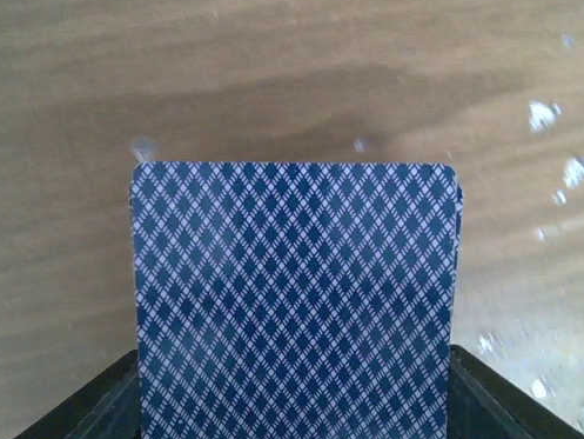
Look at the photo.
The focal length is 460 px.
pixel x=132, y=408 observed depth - 3.0 in
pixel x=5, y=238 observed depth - 4.0 in
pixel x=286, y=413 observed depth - 3.2 in
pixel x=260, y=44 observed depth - 3.8 in
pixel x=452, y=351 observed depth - 3.5 in
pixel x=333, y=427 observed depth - 3.2 in
